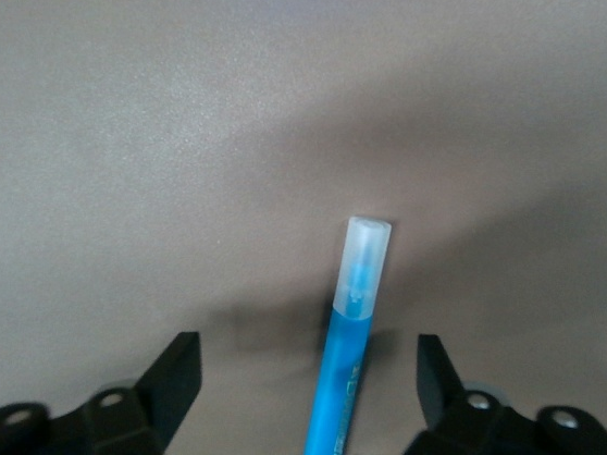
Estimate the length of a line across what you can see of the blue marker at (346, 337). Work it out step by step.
True size: about 1.6 cm
Opposite edges: (327, 334), (367, 342)
Size in the image = sqrt((367 - 327)^2 + (342 - 334)^2) = 41 px
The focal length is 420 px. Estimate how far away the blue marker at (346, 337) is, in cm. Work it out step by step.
Distance = focal length * true size / size in the image = 420 * 1.6 / 41 = 16.4 cm
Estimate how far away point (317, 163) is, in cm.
15.7
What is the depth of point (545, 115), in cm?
15.2
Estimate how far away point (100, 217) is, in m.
0.162
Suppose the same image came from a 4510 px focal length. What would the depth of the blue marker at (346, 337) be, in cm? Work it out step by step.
Distance = focal length * true size / size in the image = 4510 * 1.6 / 41 = 176.0 cm
